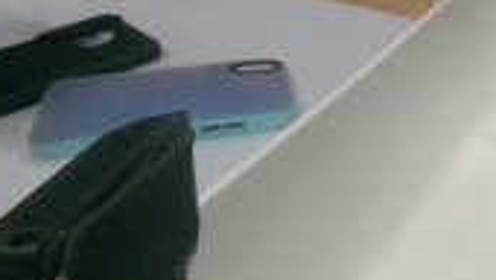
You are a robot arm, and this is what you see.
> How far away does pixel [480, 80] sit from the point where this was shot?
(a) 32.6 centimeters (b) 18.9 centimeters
(a) 32.6 centimeters
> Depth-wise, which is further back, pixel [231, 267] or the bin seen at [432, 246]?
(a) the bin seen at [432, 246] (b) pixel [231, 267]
(a) the bin seen at [432, 246]
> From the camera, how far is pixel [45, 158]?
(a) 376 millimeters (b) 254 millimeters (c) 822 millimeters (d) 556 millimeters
(a) 376 millimeters
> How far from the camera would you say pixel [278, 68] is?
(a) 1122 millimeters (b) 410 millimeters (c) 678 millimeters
(b) 410 millimeters
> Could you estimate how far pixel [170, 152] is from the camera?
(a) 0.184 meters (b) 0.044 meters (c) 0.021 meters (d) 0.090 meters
(d) 0.090 meters
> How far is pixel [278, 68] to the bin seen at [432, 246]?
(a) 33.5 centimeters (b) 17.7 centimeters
(b) 17.7 centimeters
